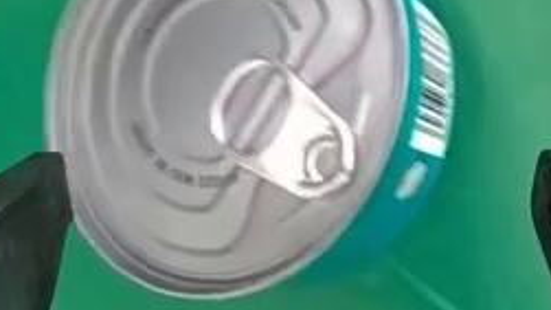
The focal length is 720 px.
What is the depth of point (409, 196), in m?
0.140
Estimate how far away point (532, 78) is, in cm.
14.1
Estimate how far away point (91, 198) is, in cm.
15.2
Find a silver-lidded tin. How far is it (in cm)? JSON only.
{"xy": [249, 69], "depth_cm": 14.0}
